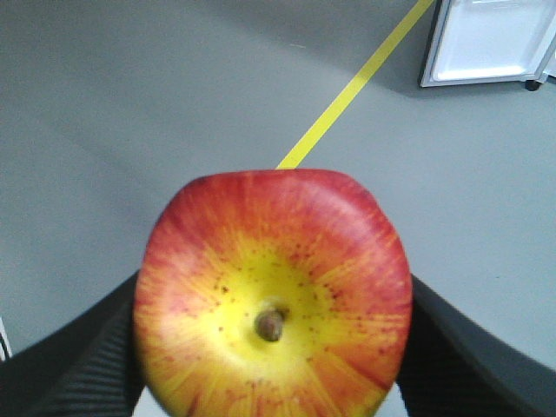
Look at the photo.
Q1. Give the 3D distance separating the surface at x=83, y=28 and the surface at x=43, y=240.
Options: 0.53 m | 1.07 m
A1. 1.07 m

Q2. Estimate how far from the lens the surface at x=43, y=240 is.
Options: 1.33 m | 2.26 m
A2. 1.33 m

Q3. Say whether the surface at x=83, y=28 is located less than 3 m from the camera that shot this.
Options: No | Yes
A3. Yes

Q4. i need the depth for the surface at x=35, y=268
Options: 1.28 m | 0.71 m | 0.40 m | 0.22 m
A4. 1.28 m

